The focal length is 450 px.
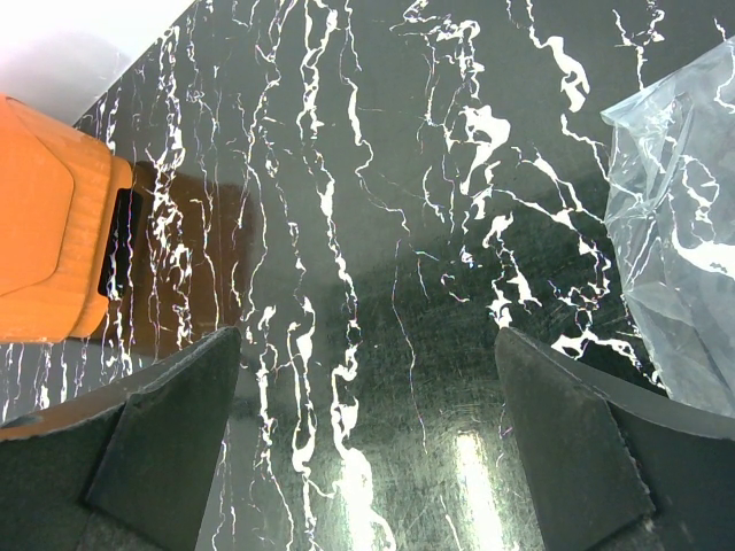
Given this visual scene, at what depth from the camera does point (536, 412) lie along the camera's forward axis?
0.383ft

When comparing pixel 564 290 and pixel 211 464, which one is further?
pixel 564 290

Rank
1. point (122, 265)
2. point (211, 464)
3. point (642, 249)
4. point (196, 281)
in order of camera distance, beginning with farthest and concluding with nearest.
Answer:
1. point (122, 265)
2. point (196, 281)
3. point (642, 249)
4. point (211, 464)

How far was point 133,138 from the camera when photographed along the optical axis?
0.550 metres

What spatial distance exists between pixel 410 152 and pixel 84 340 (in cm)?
45.4

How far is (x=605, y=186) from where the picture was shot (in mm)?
227

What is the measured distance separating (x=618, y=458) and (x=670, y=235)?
0.168m

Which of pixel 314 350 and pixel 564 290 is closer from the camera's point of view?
pixel 564 290

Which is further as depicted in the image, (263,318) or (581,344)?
(263,318)

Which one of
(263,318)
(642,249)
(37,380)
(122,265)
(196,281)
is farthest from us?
(37,380)

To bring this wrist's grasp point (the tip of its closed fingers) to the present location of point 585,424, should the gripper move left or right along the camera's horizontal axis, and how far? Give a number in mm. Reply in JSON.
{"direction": "right", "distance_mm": 45}

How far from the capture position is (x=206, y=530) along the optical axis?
346 mm

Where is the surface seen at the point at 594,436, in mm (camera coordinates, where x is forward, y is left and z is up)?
(87, -43, -31)

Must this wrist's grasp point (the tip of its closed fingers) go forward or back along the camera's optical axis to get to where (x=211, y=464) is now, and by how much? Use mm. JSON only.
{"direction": "back", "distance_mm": 25}

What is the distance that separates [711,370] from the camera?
7.42 inches

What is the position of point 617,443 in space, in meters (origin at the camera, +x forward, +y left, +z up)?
(0.079, -0.043, -0.029)

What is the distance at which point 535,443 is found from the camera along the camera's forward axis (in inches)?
4.64

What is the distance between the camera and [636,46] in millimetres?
231

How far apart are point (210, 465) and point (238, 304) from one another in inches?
10.27

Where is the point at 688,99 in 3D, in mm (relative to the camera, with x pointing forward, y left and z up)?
(205, -146, 83)

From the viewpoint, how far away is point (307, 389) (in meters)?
0.315

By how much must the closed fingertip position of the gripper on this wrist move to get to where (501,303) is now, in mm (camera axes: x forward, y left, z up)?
(98, -73, 7)

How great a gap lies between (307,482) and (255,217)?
0.214 meters

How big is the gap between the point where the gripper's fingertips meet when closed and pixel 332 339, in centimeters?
16.5

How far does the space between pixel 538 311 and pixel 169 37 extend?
1.832 feet

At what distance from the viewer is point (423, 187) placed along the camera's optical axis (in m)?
0.291

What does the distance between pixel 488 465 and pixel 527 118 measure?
0.194 m
